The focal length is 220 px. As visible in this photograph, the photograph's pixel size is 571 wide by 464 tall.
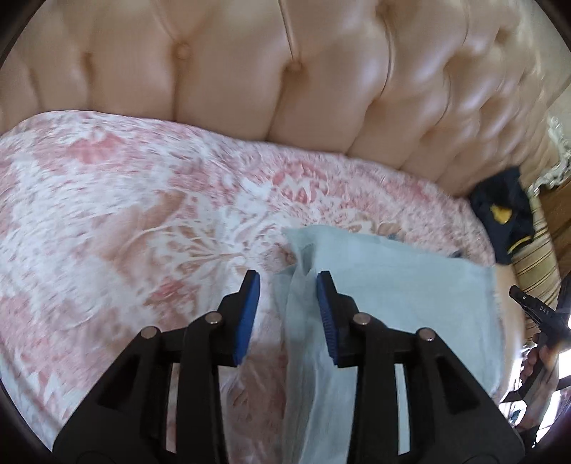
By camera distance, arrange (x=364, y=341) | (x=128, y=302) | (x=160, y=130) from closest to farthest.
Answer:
(x=364, y=341), (x=128, y=302), (x=160, y=130)

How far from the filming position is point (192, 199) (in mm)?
183

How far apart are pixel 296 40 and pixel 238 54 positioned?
0.063 m

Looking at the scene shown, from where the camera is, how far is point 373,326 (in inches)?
2.90

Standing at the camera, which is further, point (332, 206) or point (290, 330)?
point (332, 206)

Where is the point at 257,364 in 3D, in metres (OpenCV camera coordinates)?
(-0.022, 0.100, 0.133)

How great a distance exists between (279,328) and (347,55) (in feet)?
0.917

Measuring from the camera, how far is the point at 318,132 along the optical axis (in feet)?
0.949

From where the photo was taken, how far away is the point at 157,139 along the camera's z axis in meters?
0.204

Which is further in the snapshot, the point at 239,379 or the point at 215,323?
the point at 239,379

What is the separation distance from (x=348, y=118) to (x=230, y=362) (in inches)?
11.94

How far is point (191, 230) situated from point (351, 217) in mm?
173

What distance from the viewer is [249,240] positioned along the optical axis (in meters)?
0.183

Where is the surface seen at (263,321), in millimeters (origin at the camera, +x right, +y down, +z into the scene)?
(-19, 71, 149)

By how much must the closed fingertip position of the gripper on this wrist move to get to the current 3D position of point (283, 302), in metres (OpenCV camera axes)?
(-0.004, 0.024, 0.029)

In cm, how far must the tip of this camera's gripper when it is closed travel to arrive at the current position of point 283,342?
5.4

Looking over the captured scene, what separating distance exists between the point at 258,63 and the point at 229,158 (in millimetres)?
115

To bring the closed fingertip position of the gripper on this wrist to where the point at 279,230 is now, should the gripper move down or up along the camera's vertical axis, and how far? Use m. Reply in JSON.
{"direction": "up", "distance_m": 0.030}

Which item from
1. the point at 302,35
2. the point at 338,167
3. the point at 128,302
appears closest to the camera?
the point at 128,302

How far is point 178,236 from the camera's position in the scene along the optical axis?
160 mm

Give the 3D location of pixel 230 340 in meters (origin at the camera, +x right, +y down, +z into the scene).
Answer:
(-0.022, 0.044, 0.073)

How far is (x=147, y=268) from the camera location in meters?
0.137

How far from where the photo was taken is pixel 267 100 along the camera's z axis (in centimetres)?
23.7

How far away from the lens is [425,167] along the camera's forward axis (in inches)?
15.37

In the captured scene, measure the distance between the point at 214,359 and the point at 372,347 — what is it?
5.6cm

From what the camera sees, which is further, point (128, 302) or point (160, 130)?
point (160, 130)

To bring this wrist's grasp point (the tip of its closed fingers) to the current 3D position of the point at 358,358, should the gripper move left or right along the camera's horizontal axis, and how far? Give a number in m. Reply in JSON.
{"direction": "right", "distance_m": 0.025}
